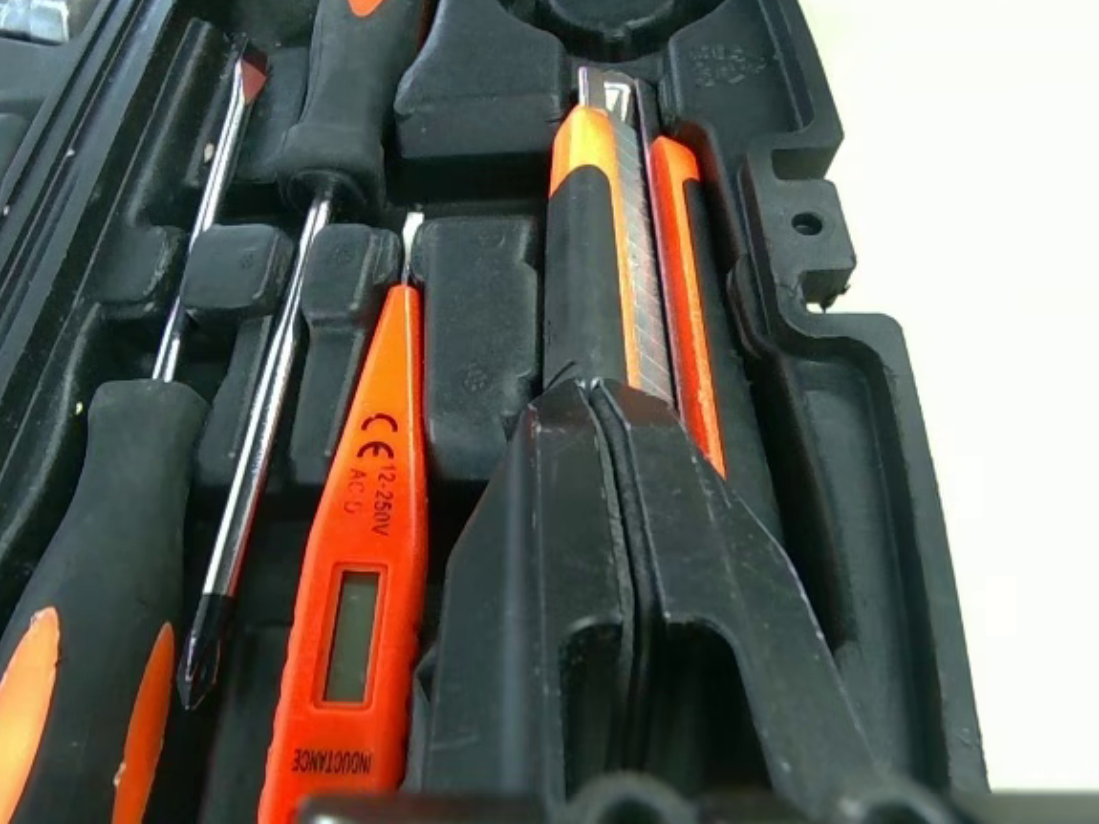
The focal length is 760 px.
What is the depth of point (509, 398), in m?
0.120
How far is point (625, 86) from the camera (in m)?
0.155
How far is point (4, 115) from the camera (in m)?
0.165
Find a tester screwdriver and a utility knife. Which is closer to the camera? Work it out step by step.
Tester screwdriver: at (352, 616), depth ~ 10.5 cm
Utility knife: at (614, 253), depth ~ 12.6 cm
Comparison: 10.5 < 12.6
Closer to the camera: tester screwdriver
